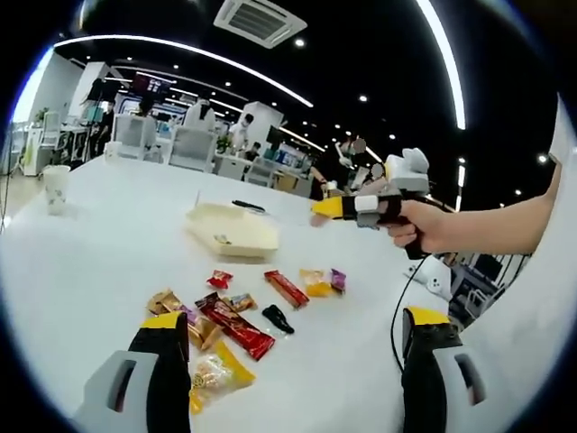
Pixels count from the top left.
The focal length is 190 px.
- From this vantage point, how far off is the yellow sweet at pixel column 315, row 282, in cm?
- 33.2 cm.
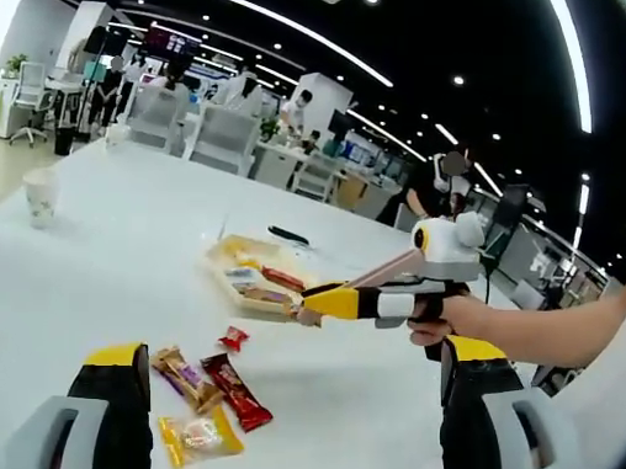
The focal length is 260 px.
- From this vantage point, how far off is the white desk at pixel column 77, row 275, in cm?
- 24.4 cm.
